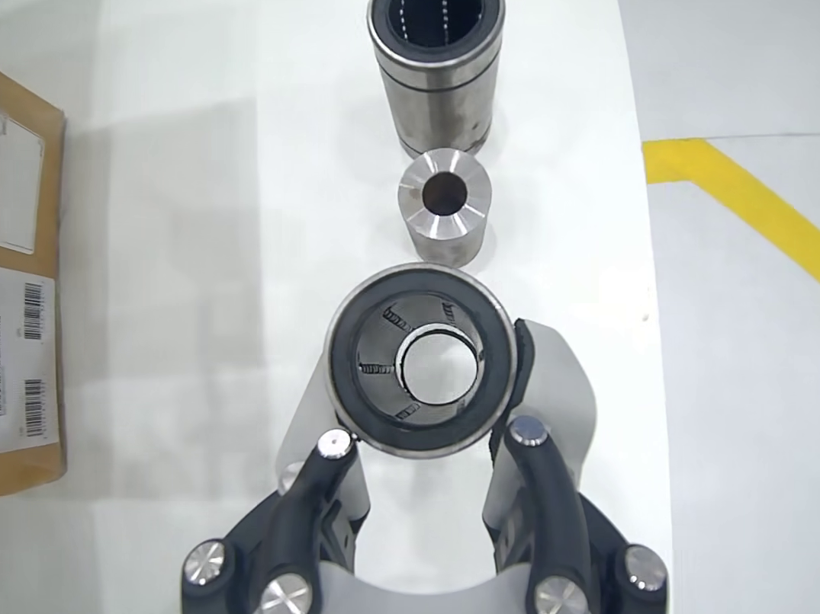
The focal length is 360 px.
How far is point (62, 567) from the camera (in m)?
0.213
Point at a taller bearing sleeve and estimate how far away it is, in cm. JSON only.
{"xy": [438, 64], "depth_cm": 12.4}
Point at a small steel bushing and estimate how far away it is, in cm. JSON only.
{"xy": [444, 209], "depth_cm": 14.8}
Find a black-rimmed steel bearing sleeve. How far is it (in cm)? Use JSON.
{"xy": [345, 360], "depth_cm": 9.9}
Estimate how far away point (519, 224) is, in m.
0.190
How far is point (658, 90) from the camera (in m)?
0.774
